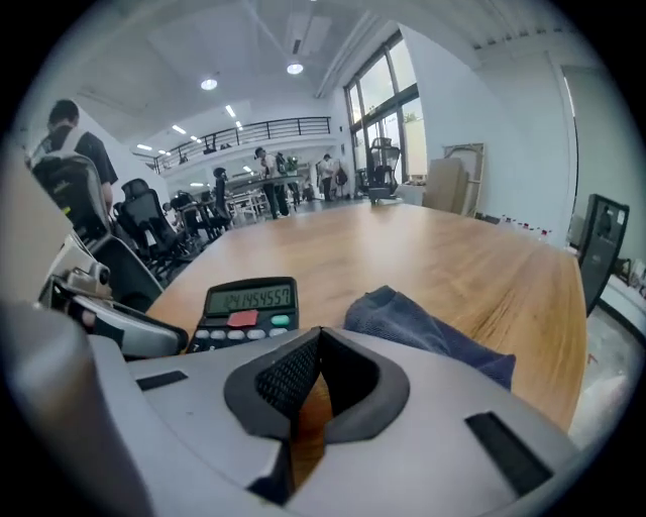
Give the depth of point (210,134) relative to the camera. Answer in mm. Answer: About 3450 mm
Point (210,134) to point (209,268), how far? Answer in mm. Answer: About 6041 mm
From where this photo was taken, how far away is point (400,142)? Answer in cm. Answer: About 262.7 cm
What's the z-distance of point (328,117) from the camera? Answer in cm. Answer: About 419.8 cm
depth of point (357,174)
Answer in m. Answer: About 4.363 m
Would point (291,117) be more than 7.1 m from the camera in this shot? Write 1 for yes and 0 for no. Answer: 0
